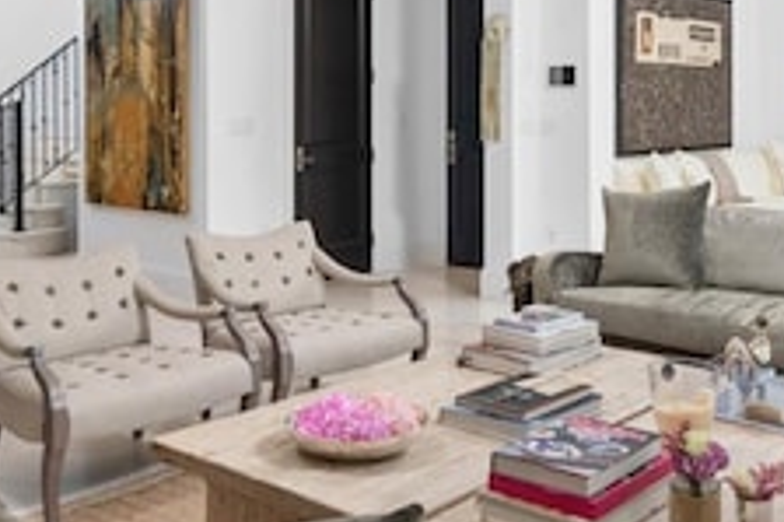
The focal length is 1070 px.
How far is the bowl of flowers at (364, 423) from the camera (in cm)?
245.5
